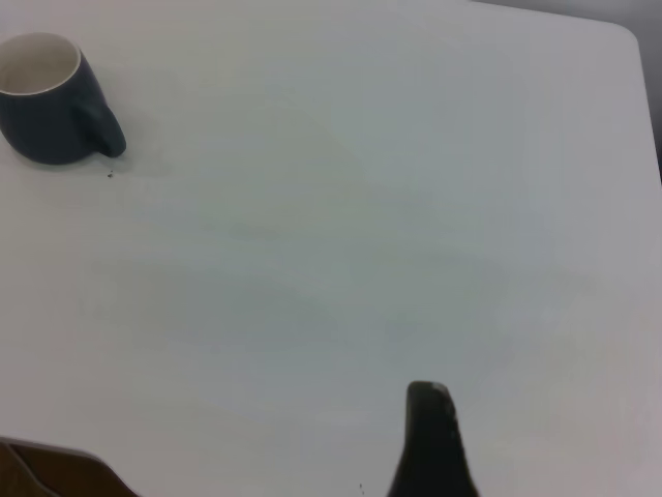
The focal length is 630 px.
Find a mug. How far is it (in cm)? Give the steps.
Pixel: (56, 116)
Opposite edges: (48, 33), (66, 163)
Apparent size = sqrt((66 - 48)**2 + (163 - 33)**2) = 131 px
Physical size ~ 11.2 cm
Distance = focal length * physical size / apparent size = 630 * 11.2 / 131 = 53.9 cm
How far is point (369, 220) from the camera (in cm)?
56.9
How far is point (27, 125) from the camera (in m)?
0.53
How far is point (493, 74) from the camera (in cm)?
67.5
